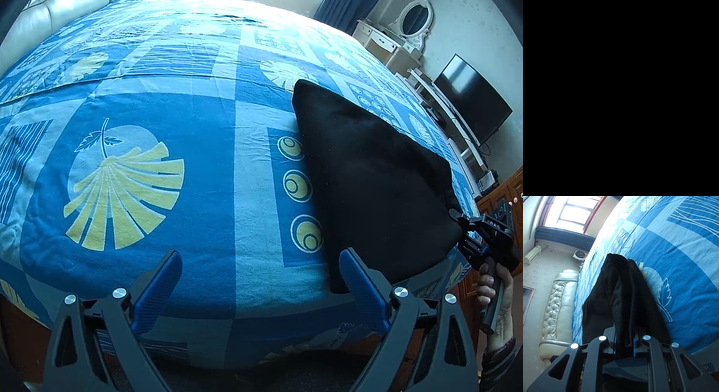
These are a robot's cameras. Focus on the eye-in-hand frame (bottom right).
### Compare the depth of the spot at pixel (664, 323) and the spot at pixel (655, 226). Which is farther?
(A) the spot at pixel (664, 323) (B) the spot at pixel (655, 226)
(B) the spot at pixel (655, 226)

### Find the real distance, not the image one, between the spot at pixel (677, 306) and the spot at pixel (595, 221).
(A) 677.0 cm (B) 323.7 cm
(B) 323.7 cm

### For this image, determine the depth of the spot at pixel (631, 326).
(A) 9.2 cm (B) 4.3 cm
(A) 9.2 cm

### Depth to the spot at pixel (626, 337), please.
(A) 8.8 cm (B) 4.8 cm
(A) 8.8 cm

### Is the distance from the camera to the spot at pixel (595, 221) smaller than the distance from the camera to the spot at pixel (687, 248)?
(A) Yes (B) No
(B) No

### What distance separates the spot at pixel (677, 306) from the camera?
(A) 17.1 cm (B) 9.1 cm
(B) 9.1 cm

